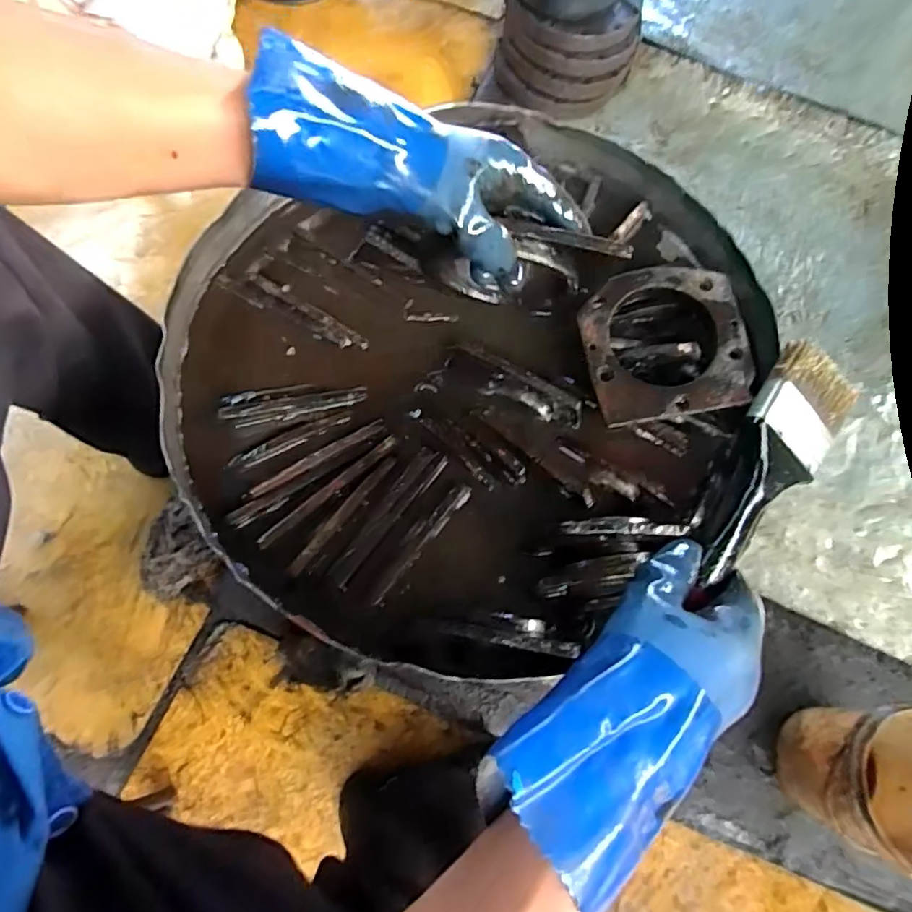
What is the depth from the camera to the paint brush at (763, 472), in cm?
36.4
